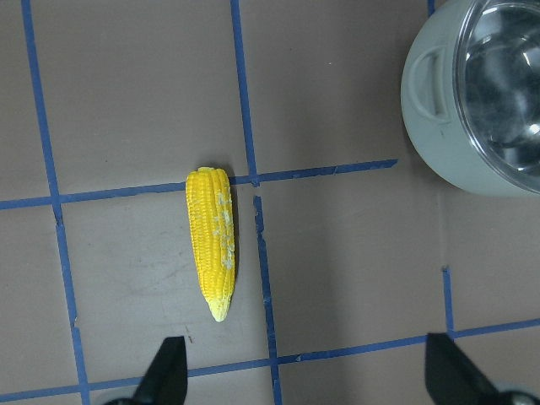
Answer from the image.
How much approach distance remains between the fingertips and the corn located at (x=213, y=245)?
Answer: Approx. 292 millimetres.
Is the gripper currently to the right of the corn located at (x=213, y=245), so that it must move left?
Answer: Yes
